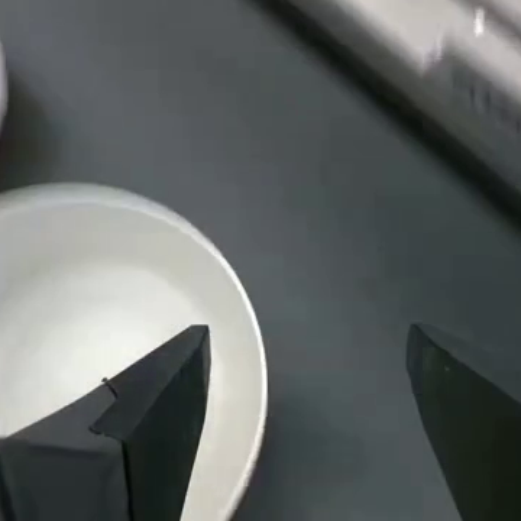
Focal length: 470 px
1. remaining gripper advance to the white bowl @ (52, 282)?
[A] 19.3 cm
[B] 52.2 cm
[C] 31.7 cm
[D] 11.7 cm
[D] 11.7 cm
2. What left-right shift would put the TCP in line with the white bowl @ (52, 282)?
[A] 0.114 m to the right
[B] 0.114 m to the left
[B] 0.114 m to the left
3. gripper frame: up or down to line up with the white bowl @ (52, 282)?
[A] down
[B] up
[A] down
